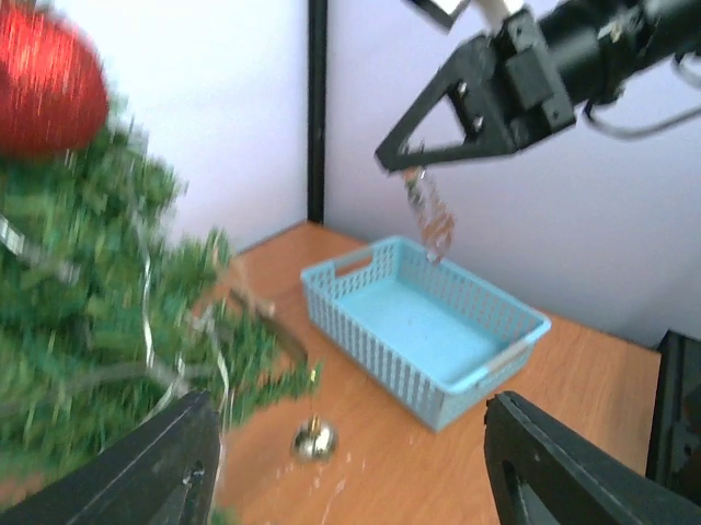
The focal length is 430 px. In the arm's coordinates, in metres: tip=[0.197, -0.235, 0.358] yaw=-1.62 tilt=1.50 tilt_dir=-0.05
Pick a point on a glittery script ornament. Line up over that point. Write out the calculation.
Glittery script ornament: pixel (55, 106)
Going straight down, the gripper lands: below the image
Gap right in the image ≈ -0.096 m
Gap up in the image ≈ 0.072 m
Image right, in the arm's axes = (cos(yaw), sin(yaw)) = (cos(-1.62), sin(-1.62)) = (-0.049, -0.999)
Image up, in the arm's axes = (-sin(yaw), cos(yaw)) = (0.999, -0.049)
Move = gap right · image right + gap up · image up = -0.096 · (-0.049, -0.999) + 0.072 · (0.999, -0.049) = (0.077, 0.092) m
New position = tip + move = (0.197, -0.235) + (0.077, 0.092) = (0.274, -0.143) m
Distance to move = √(0.077² + 0.092²) = 0.120 m
Already lined up (within 0.02 m)? 0.120 ≥ 0.02, so no
